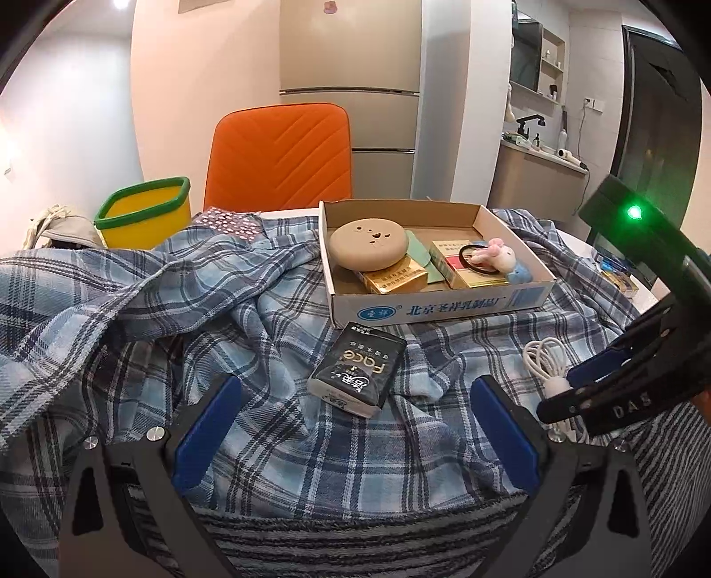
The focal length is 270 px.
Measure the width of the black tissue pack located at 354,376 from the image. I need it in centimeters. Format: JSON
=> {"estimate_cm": 4.6}
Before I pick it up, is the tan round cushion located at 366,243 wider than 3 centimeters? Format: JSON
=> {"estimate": true}
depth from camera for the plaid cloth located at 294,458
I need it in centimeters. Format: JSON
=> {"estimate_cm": 14.1}
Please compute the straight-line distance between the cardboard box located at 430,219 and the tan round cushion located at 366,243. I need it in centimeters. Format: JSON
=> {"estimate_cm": 15.5}
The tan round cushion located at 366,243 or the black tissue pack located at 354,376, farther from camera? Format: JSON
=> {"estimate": "tan round cushion"}
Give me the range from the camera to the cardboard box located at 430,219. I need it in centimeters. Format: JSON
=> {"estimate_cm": 36.8}
